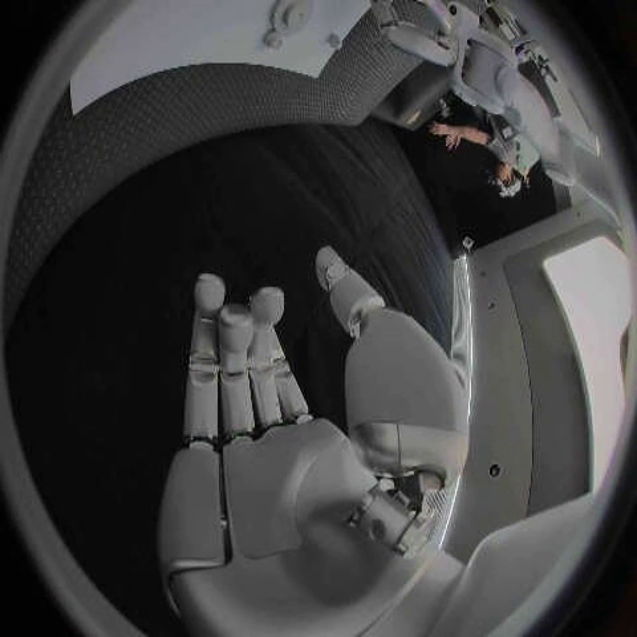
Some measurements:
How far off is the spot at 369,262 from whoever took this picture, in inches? About 40.8 in
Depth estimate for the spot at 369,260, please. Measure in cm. About 103.6 cm
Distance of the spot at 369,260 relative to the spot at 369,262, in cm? About 0.7 cm
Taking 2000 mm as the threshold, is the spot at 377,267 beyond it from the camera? No
